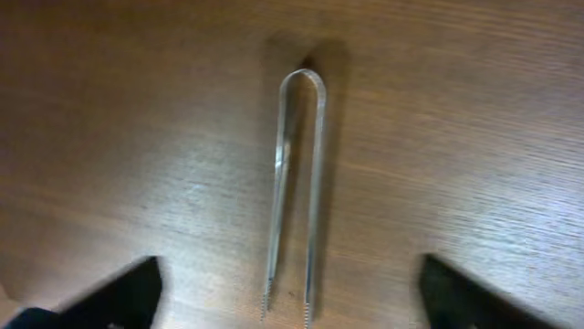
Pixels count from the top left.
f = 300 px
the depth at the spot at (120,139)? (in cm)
21.3
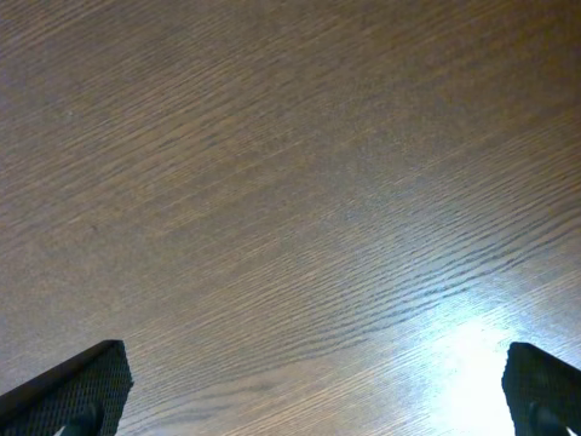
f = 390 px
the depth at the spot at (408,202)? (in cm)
26.8
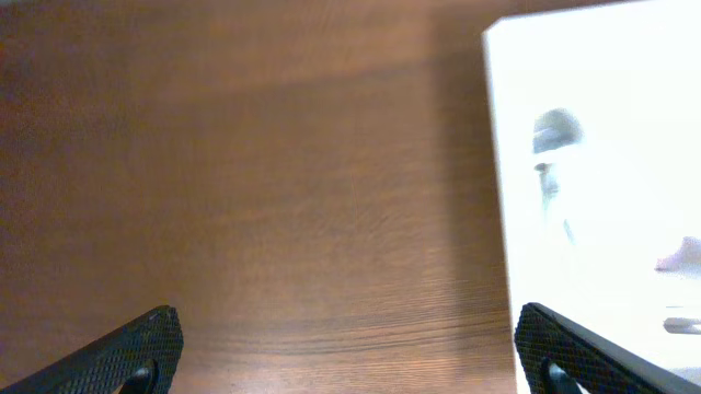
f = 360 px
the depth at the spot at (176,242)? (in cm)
36.4
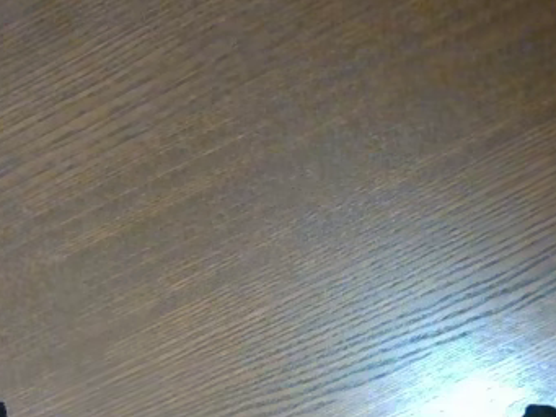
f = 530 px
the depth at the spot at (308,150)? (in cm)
26.7
